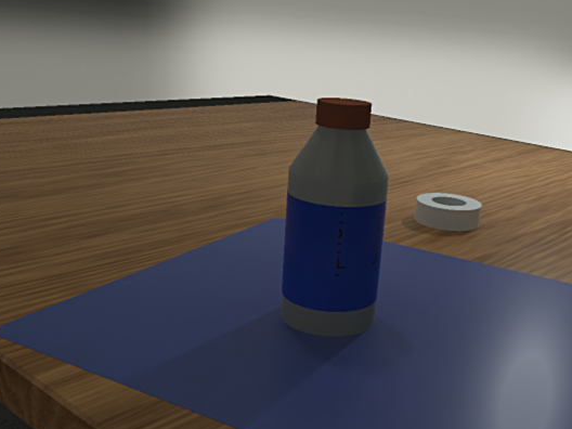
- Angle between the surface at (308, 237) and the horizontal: 90°
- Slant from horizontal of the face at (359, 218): 90°
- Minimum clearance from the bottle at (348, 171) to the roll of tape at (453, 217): 19 centimeters
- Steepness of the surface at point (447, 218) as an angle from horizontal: 90°
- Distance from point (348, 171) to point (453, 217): 26 centimeters
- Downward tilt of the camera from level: 16°
